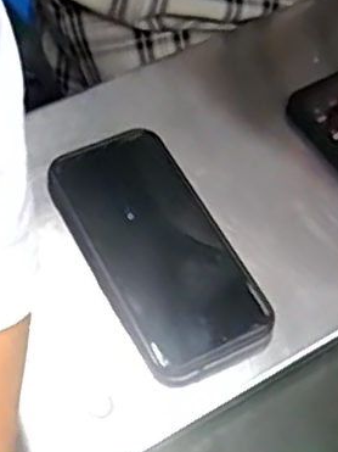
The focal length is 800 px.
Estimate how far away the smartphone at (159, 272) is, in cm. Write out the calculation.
Opposite edges: (91, 144), (228, 365)
Physical size across the line of sight ≈ 15.6 cm
Apparent size = √((228 - 91)² + (365 - 144)²) = 260 px
Distance from the camera = focal length × physical size / apparent size = 800 × 15.6 / 260 = 48.0 cm
